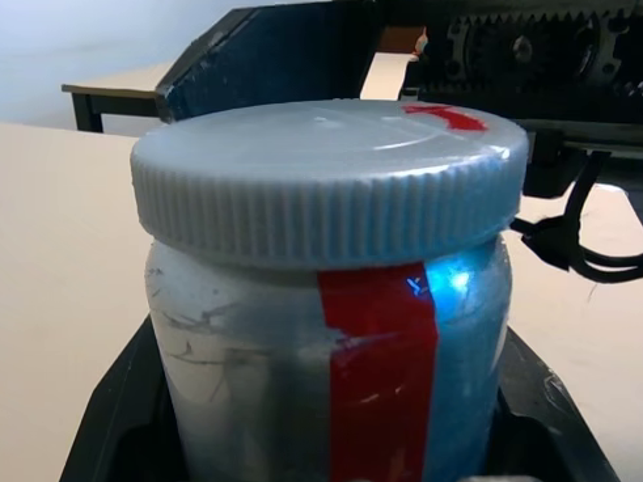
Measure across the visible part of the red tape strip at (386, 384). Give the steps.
True span: about 1.4 cm
Opposite edges: (330, 387), (432, 382)
Apparent span = sqrt((432 - 330)^2 + (387 - 382)^2) = 102 px
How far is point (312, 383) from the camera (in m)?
0.067
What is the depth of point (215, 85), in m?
0.111
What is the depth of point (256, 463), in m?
0.076
